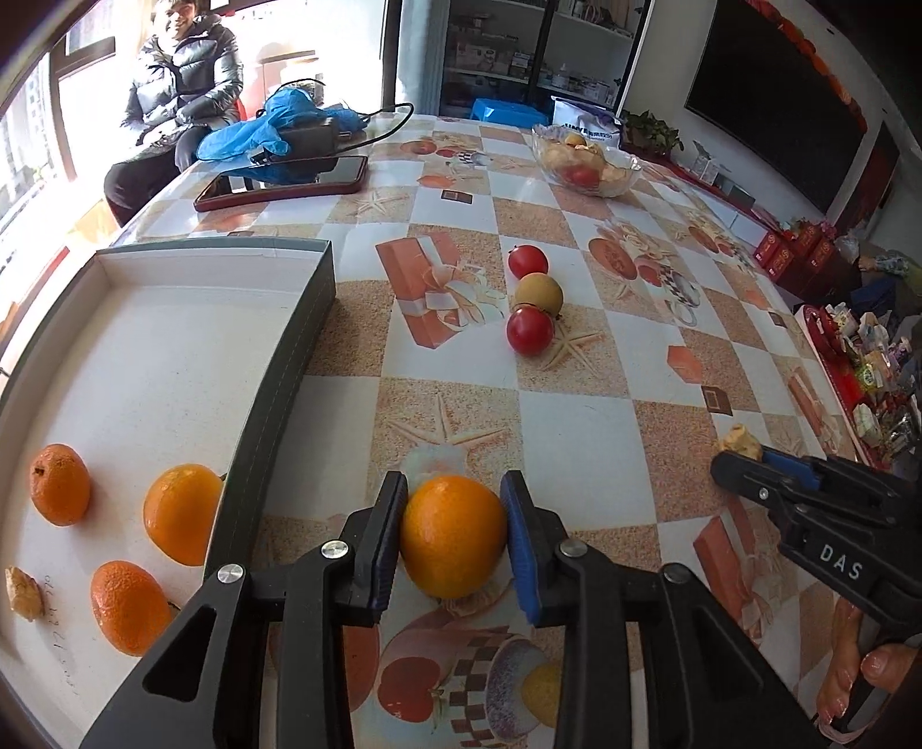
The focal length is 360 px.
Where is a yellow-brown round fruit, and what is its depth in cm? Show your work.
Pixel: (539, 294)
Edges: (514, 288), (563, 298)
Span in the image = √((563 − 514)² + (298 − 288)²) = 50 px
True span ≈ 2.6 cm
Distance = focal length × true span ÷ span in the image = 360 × 2.6 ÷ 50 = 18.7 cm
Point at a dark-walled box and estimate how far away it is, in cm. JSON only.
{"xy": [277, 369], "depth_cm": 11.7}
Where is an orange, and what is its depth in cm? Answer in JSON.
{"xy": [454, 536], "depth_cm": 9.0}
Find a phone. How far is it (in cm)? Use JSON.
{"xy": [283, 182], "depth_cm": 24.4}
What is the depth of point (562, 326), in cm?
19.0
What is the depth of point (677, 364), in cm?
19.0
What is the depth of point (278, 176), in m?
0.25
